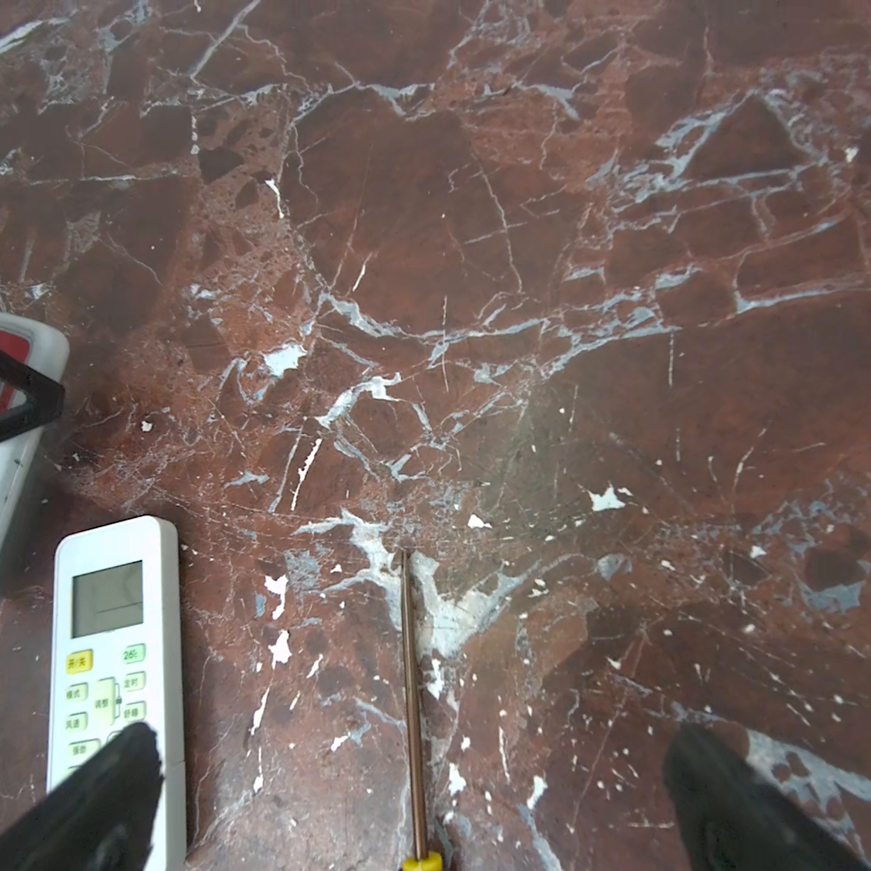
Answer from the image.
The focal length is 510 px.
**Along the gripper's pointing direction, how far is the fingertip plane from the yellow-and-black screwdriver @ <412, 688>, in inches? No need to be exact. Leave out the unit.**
3

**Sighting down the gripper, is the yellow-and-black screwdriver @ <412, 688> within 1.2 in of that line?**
nope

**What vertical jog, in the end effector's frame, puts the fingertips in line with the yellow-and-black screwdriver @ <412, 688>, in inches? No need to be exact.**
down: 3

